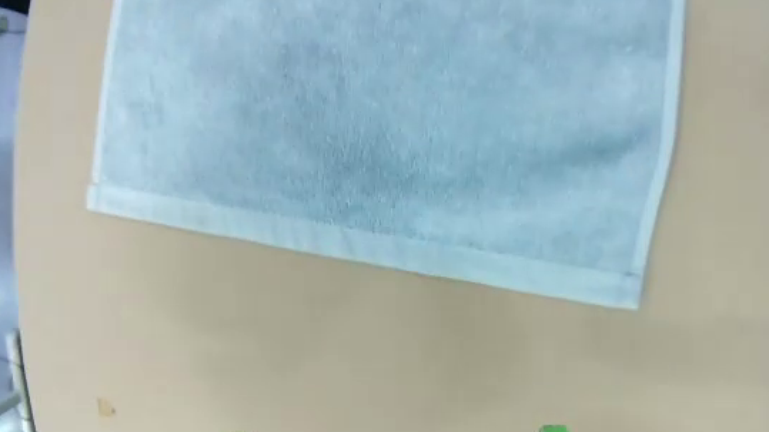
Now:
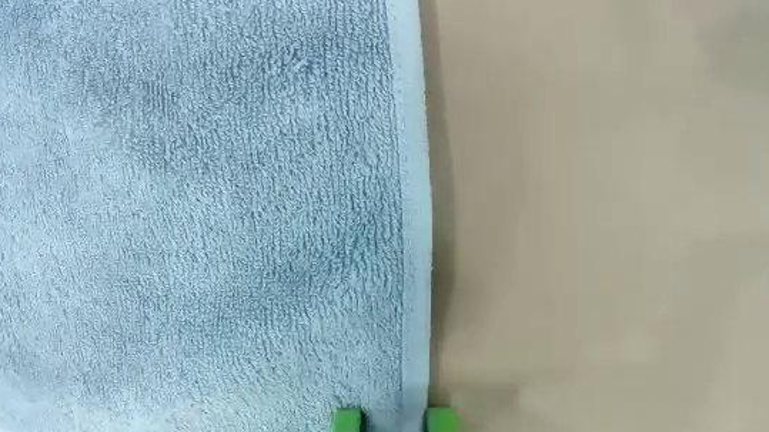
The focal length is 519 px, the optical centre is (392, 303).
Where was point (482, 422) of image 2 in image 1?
[672, 263]
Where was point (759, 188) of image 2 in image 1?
out of view
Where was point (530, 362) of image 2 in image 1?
[702, 232]
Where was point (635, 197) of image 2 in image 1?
[762, 159]
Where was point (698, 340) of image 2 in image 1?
out of view
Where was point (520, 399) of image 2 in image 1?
[693, 254]
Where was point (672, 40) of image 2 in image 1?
out of view
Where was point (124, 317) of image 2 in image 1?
[481, 150]
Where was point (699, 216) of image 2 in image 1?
out of view
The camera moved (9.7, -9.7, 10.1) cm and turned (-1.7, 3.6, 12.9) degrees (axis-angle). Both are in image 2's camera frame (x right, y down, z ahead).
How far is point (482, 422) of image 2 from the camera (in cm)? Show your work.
Match in image 1: (672, 263)
Lens distortion: too large to triangulate
Depth ≈ 15.5 cm
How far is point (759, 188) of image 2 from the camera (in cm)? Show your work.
Match in image 1: out of view, so can't triangulate
Depth ≈ 12.3 cm
